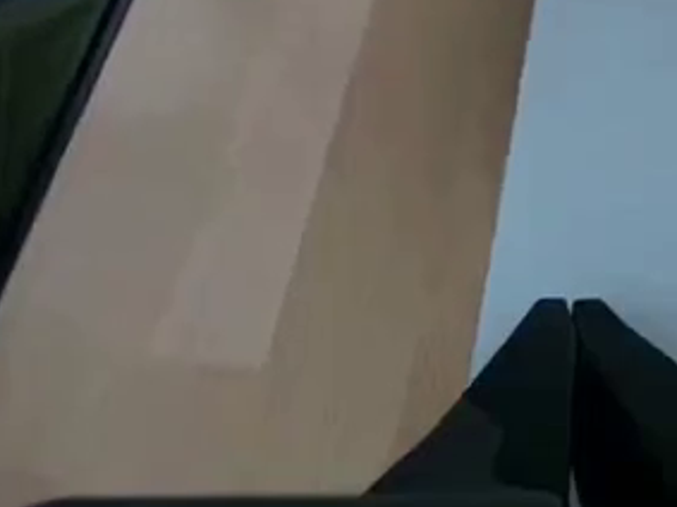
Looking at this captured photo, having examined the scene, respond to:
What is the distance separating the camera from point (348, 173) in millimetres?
197

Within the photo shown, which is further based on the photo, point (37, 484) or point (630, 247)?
point (37, 484)

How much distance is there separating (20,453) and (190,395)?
0.056 metres

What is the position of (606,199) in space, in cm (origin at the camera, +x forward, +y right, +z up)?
(10.3, 3.7, 0.7)

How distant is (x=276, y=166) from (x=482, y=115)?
0.059 m

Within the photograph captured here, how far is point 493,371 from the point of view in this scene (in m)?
0.081

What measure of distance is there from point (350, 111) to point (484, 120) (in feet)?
0.129

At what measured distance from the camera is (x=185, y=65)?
0.812 ft

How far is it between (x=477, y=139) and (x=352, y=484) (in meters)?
0.080

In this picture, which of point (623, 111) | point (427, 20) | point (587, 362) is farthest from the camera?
point (427, 20)

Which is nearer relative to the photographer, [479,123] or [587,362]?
[587,362]

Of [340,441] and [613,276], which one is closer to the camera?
[613,276]

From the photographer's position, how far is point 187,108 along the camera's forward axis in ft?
0.785

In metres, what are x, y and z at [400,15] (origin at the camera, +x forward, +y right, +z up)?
(0.206, 0.017, 0.064)

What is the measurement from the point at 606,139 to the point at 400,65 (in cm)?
10.1

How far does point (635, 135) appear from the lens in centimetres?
10.5

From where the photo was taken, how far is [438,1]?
20.0 centimetres

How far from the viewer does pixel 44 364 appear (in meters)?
0.232

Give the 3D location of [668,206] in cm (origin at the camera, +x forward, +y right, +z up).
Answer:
(9.8, 4.4, 0.6)

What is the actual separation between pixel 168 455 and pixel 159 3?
14.9 cm

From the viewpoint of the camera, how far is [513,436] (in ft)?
0.222

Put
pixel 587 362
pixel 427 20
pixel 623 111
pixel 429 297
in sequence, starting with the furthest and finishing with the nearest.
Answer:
pixel 427 20 > pixel 429 297 > pixel 623 111 > pixel 587 362

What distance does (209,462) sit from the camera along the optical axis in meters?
0.189
